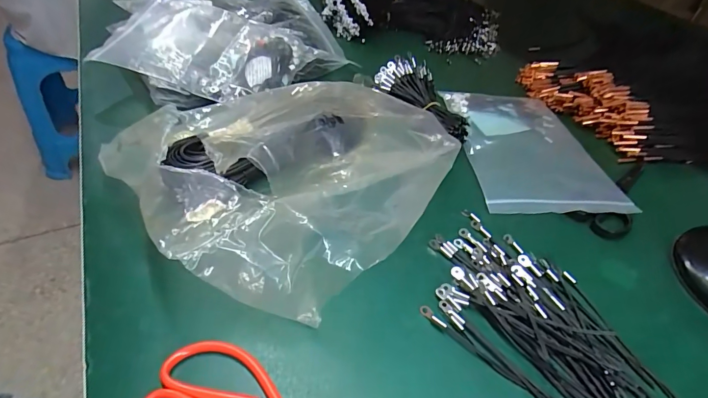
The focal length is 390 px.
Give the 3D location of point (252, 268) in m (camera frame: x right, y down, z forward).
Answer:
(-0.073, 0.050, 0.279)

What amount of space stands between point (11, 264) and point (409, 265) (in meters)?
1.294

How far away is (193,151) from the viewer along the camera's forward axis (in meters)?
0.363

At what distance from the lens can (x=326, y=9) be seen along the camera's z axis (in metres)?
0.685

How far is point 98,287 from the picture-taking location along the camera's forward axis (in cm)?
29.8

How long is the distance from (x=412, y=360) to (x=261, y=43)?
43.1 cm

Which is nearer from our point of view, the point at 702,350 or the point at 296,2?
the point at 702,350

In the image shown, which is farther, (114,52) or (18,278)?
(18,278)

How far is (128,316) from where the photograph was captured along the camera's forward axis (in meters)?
0.287

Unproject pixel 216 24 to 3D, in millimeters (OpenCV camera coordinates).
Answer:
(-185, -235, 523)

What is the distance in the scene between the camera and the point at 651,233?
0.385 metres

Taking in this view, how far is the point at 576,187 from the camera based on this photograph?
41.9 centimetres

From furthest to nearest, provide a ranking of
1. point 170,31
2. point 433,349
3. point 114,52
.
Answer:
point 170,31 → point 114,52 → point 433,349

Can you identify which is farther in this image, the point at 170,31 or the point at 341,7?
the point at 341,7

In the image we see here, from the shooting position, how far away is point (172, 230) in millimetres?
264

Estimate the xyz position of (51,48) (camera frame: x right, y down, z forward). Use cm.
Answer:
(-81.6, -40.6, 104.6)

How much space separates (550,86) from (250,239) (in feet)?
1.579

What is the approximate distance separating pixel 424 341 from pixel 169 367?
0.577 ft

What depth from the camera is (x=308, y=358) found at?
0.272 metres

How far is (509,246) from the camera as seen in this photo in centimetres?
36.0

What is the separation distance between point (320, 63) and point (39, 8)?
0.922 meters

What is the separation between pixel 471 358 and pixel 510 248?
0.391ft

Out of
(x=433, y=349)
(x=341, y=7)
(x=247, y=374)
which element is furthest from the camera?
(x=341, y=7)
